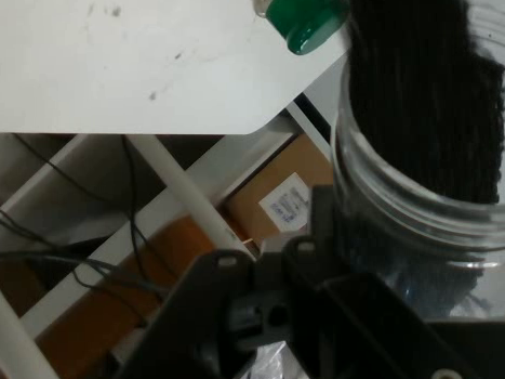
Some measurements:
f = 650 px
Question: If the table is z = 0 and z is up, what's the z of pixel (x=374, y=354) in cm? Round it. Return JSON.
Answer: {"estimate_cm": 21}

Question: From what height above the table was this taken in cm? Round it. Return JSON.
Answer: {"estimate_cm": 20}

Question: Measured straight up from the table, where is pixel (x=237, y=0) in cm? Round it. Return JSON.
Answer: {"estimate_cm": 0}

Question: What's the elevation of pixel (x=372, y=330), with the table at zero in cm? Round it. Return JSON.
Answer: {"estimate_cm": 21}

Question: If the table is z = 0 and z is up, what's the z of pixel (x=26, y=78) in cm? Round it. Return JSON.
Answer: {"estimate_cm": 0}

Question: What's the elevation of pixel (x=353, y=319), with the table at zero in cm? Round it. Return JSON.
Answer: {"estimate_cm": 21}

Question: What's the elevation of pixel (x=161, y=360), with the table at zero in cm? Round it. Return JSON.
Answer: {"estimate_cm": 19}

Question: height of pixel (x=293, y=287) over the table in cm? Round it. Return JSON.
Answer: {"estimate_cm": 19}

